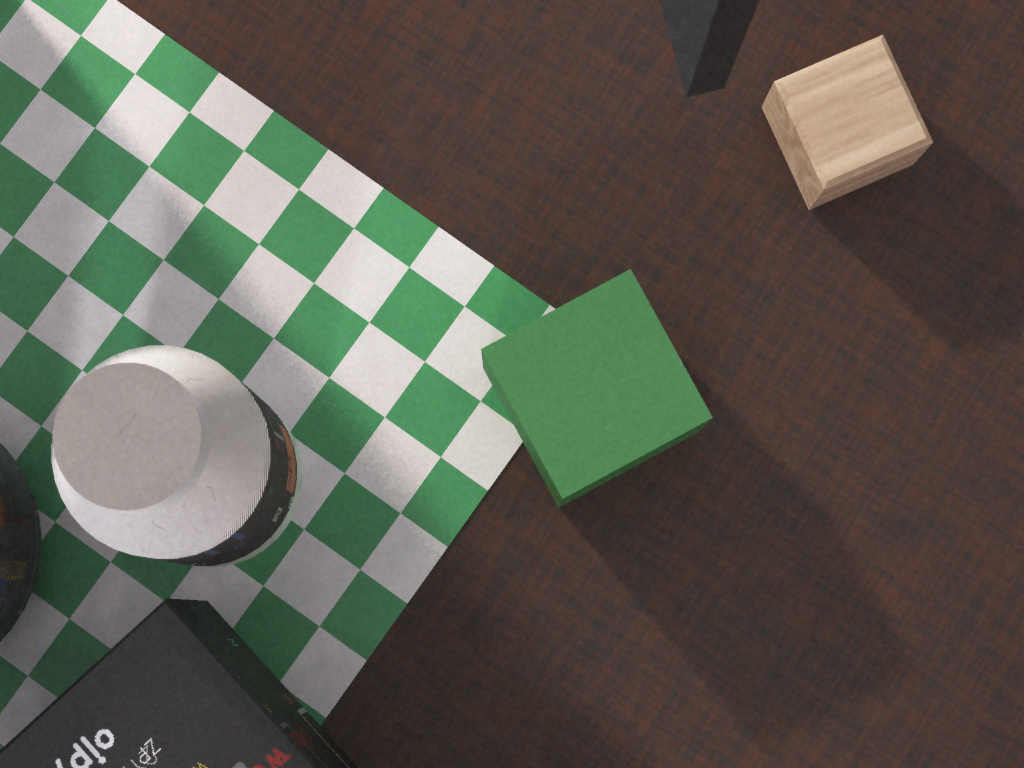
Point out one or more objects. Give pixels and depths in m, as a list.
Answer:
- bottle (174, 459): 0.435 m

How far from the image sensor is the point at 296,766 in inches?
19.10

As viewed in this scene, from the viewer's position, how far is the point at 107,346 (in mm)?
565

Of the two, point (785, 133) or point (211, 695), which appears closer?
point (211, 695)

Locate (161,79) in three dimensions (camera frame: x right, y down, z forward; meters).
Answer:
(-0.093, -0.081, 0.572)

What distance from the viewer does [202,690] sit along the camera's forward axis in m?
0.49

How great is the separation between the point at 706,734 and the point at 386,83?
190mm

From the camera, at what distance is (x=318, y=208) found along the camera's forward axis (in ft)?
1.87

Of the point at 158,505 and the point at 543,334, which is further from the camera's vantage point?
the point at 543,334

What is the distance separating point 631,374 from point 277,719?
11.8 centimetres

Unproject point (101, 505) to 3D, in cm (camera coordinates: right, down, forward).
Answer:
(-8.2, 2.4, 43.4)

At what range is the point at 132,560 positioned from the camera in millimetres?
559

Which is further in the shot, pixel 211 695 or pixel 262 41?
pixel 262 41

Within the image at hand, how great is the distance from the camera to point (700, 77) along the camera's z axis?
1.393ft

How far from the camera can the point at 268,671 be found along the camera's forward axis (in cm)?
54.9

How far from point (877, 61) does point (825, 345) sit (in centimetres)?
7.5

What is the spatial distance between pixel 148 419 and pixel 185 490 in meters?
0.02

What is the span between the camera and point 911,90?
1.879 feet
